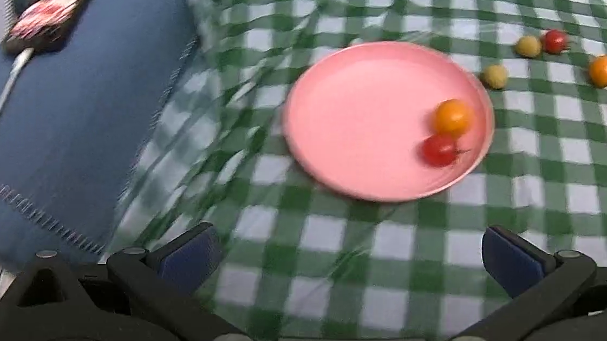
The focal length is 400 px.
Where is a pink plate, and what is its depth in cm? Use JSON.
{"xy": [357, 113], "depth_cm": 40.7}
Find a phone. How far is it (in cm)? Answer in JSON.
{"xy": [44, 28], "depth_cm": 27.1}
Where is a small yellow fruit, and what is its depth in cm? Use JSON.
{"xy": [495, 77], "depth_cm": 42.2}
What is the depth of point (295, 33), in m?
0.476
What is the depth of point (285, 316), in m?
0.289
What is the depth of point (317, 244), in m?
0.326
